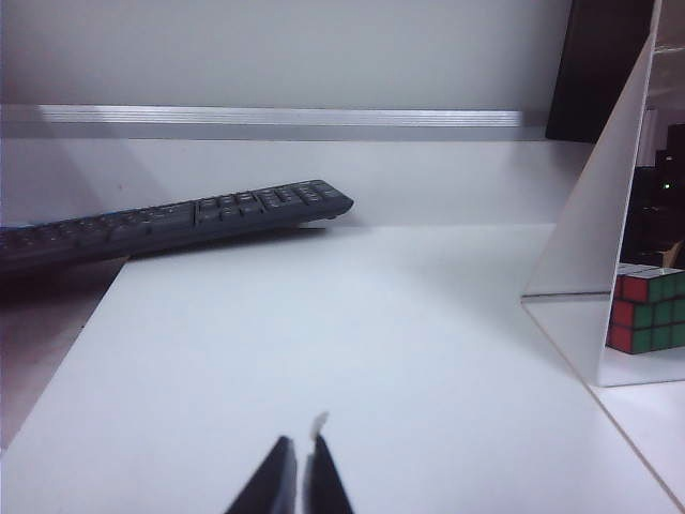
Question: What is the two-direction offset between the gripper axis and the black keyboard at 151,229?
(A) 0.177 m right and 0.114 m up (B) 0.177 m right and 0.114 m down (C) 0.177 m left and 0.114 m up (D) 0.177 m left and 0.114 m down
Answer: D

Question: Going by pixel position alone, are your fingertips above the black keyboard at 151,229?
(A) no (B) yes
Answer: A

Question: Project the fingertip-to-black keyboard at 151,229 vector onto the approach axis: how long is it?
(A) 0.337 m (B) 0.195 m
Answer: A

